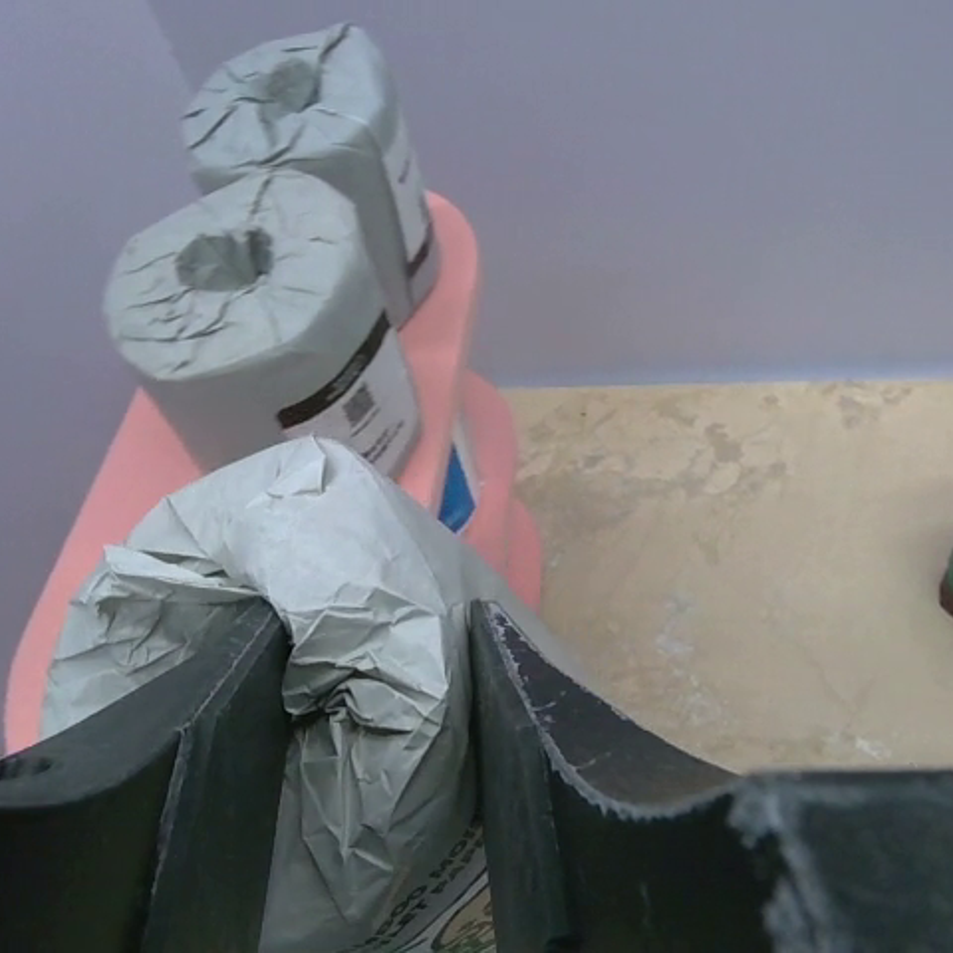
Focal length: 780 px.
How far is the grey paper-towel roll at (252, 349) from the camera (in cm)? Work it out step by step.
Real size ≈ 9.2 cm
Endpoints: (145, 388), (386, 302)
Size in the image = √((386 − 145)² + (388 − 302)²) = 256 px
Distance from the camera = focal length × real size / size in the image = 780 × 9.2 / 256 = 28.0 cm
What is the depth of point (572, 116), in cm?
60.2
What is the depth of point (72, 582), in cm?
35.6
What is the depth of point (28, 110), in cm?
46.8
